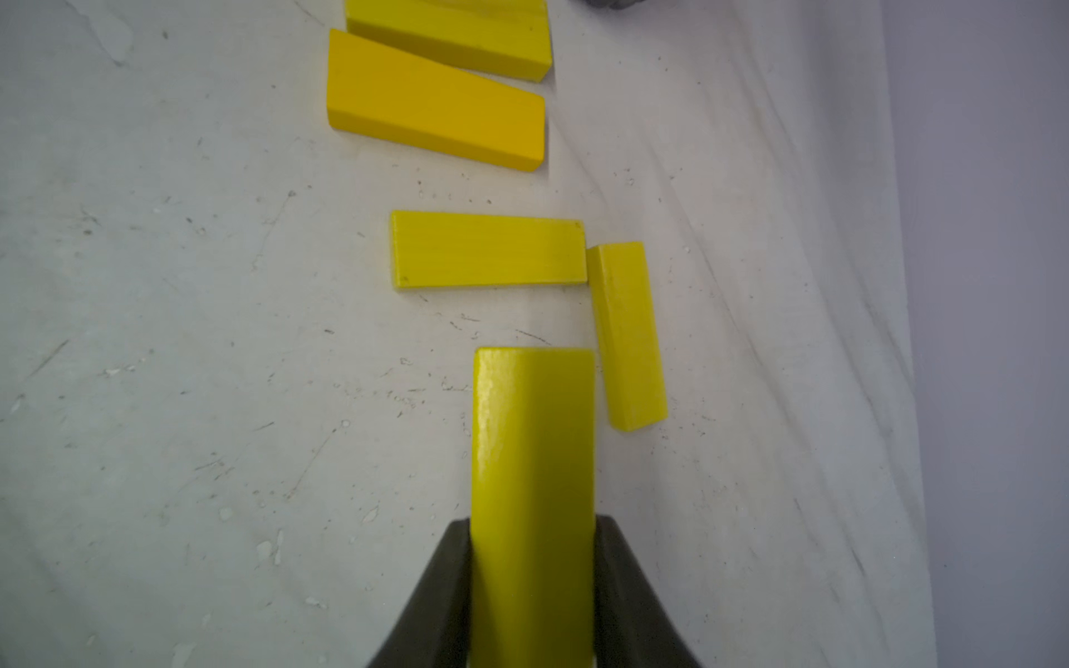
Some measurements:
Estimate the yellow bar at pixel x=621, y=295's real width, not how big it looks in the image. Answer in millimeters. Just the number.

32

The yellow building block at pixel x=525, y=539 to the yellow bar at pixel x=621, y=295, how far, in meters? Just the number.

0.136

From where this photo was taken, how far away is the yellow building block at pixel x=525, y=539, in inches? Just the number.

3.3

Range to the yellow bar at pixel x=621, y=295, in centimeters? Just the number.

19.5

